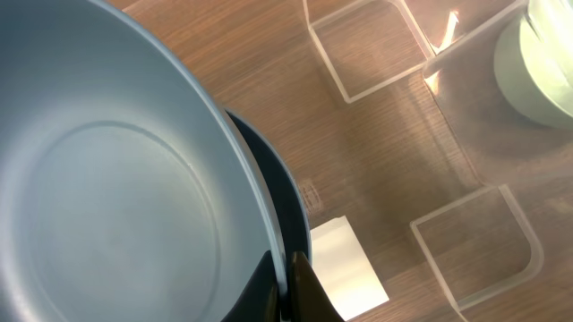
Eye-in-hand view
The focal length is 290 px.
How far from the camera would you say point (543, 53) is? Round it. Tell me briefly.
It's about 0.17 m away.
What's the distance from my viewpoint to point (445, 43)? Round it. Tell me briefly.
Depth: 0.22 m.
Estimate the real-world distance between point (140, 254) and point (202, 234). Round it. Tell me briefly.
Estimated: 0.03 m.
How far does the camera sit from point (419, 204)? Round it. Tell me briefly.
Maybe 0.22 m.
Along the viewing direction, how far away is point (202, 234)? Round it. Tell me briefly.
It's roughly 0.12 m from the lens.
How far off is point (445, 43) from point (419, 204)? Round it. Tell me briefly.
roughly 0.12 m
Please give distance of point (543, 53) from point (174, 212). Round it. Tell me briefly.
Somewhere around 0.22 m.
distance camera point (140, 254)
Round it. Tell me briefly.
Maybe 0.12 m.
